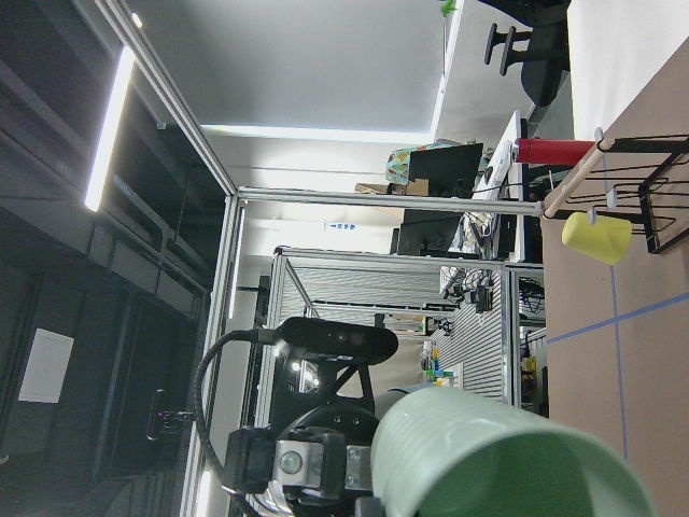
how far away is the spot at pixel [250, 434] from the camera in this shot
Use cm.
About 25.3cm.
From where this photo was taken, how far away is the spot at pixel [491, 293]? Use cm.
About 217.3cm.
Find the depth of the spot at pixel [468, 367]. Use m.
About 2.561m.
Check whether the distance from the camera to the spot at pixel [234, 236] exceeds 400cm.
Nope.
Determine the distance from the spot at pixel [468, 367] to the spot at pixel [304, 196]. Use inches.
About 59.3in.
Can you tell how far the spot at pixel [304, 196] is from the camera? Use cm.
About 150.2cm.
